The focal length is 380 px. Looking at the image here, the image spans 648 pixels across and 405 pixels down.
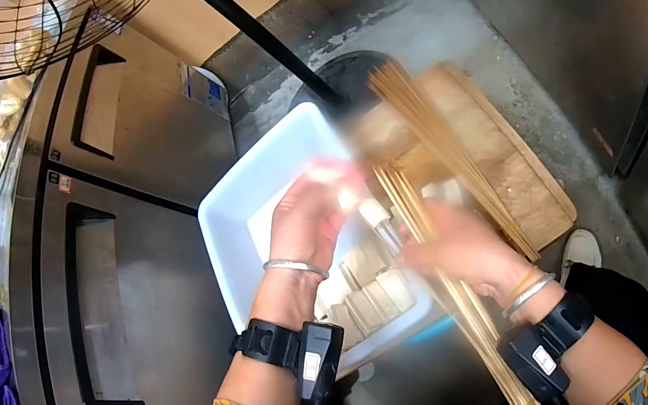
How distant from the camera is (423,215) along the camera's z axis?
0.358 m

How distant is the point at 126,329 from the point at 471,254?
50.1 cm

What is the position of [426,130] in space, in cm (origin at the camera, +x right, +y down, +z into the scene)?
(14.9, -10.9, 53.7)

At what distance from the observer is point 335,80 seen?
1116 millimetres

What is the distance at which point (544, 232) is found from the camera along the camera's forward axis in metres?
0.418

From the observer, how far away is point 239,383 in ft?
0.971

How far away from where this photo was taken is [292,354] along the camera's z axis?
1.022 feet

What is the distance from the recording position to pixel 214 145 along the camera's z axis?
100.2cm

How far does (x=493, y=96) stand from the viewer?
89.4 centimetres

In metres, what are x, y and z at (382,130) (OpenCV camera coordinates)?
(0.089, -0.114, 0.578)

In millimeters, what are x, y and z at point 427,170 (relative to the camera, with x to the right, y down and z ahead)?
(149, -48, 531)

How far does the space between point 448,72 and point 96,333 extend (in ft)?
2.207

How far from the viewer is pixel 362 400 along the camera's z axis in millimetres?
898

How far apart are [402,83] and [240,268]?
381 mm

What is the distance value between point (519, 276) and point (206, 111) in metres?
0.965

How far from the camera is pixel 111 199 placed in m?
0.606
